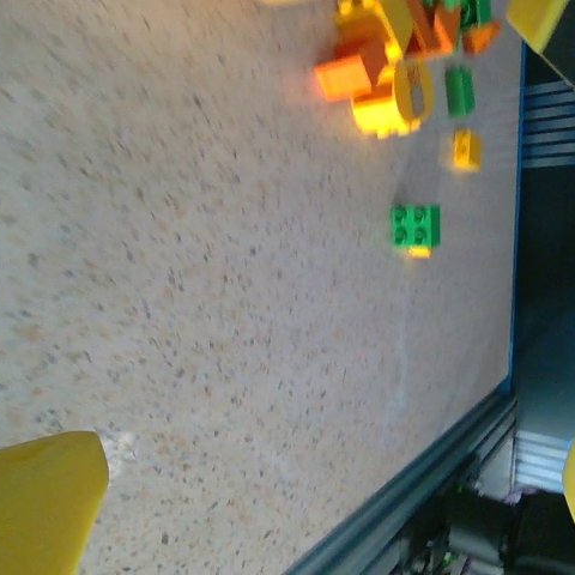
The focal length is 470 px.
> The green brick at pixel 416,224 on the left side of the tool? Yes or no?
no
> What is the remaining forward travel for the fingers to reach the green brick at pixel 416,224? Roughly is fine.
10 in
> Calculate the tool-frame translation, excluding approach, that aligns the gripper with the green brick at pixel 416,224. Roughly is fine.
right by 2 in; down by 2 in
